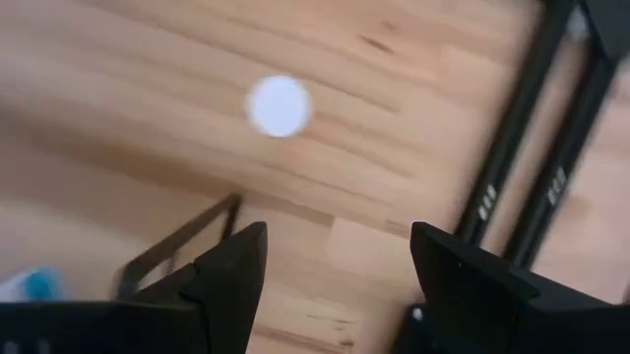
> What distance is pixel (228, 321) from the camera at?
71 millimetres
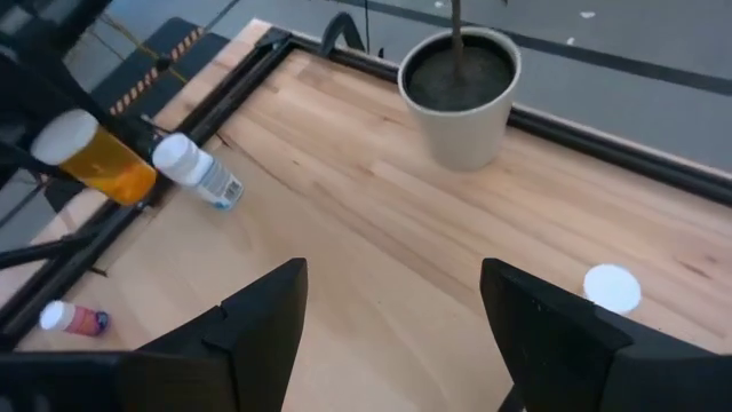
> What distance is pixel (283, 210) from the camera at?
376 millimetres
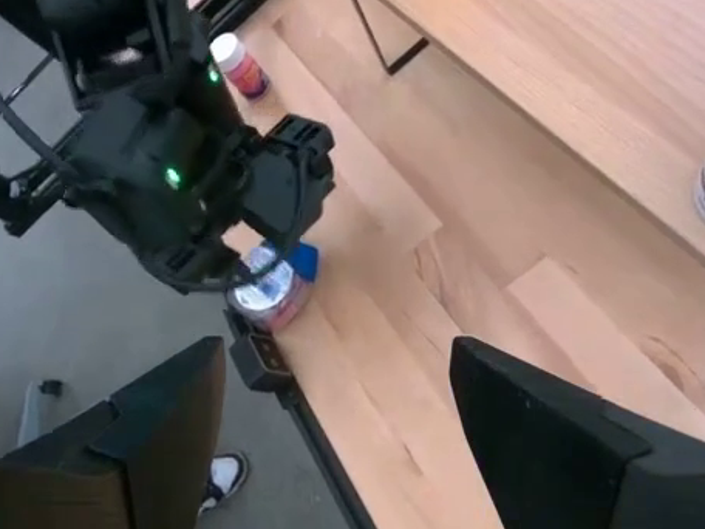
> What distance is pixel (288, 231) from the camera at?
338 millimetres
